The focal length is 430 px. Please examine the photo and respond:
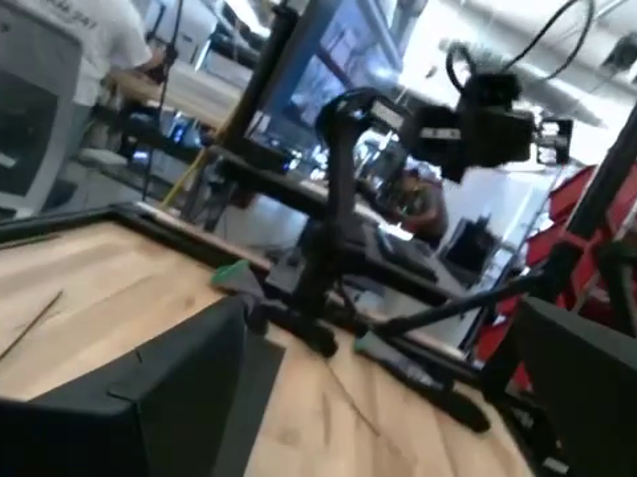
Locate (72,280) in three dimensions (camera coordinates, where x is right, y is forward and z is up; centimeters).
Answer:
(-26.9, 48.7, -4.6)

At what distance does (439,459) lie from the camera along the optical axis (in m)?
0.47

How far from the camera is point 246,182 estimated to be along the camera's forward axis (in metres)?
1.30

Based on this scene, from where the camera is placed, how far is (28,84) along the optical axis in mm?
1686

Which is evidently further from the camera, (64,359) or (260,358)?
(260,358)

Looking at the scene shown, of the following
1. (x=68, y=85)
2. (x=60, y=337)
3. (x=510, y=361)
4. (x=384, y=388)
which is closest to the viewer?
(x=60, y=337)

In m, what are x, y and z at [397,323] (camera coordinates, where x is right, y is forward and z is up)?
(0.139, 0.743, -0.150)

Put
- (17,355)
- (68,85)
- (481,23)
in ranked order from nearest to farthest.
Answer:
(17,355)
(68,85)
(481,23)

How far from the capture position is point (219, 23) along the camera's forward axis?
3.25m

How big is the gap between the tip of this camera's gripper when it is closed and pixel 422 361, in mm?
681

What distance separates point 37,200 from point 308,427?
5.568ft

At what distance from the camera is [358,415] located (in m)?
0.48

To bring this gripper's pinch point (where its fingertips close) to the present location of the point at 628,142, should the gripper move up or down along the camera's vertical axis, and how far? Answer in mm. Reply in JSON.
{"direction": "up", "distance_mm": 175}

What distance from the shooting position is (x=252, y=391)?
434mm

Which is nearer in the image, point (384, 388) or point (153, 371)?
point (153, 371)

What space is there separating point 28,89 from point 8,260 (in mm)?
1551

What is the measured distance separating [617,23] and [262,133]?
3580mm

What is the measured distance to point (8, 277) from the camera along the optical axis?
1.452ft

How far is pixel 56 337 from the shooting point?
0.39 meters

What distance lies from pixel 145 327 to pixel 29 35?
1699 millimetres

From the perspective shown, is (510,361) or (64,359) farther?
(510,361)

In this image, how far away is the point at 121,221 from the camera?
71.5 cm

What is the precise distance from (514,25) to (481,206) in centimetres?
152.6

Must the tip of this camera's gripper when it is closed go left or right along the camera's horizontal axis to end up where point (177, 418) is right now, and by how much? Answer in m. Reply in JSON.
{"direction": "left", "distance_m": 0.041}

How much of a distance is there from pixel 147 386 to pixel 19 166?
1.98 metres

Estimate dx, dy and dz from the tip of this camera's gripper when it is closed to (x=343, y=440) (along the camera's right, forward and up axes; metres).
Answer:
(0.007, 0.317, -0.182)

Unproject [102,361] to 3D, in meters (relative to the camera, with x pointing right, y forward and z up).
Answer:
(-0.188, 0.386, -0.108)
